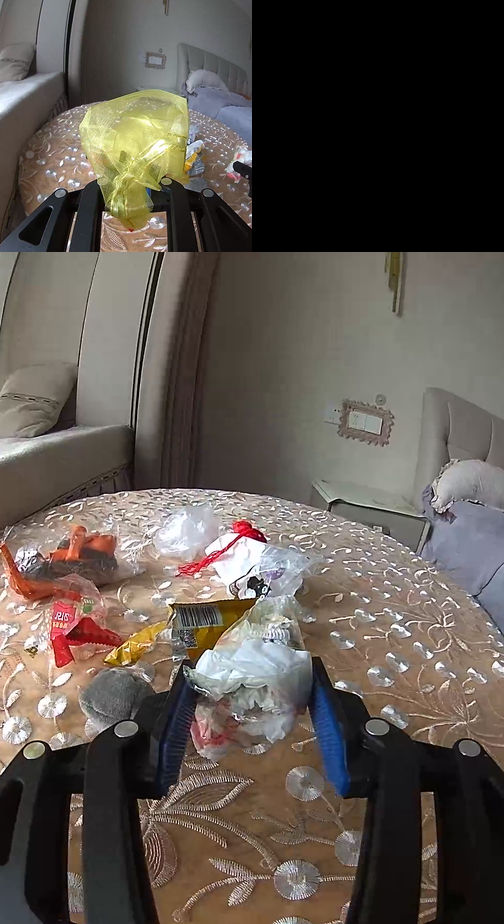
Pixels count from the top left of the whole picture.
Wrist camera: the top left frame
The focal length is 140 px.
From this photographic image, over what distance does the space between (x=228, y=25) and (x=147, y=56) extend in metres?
1.738

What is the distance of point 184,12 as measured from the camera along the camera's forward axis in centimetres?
120.1

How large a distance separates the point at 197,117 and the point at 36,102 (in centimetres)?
68.7

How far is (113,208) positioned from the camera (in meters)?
0.065

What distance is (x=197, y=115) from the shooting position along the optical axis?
601mm

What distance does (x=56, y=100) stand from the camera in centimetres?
67.8

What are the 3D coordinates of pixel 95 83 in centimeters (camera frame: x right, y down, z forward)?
(-33.7, -46.0, 142.5)

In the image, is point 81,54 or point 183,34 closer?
point 81,54

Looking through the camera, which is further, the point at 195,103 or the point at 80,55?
the point at 195,103

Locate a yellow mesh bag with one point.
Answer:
(138, 141)

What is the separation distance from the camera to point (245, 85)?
1905 mm

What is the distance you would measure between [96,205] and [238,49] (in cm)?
300.8

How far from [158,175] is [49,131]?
39.4 centimetres

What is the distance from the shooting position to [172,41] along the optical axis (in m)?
1.390

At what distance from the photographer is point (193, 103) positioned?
1307 mm

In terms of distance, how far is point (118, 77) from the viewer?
1.468m

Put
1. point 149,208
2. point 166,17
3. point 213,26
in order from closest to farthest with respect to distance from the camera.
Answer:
point 149,208
point 166,17
point 213,26

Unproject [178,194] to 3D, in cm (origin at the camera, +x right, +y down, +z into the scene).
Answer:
(2.8, 3.8, 6.5)
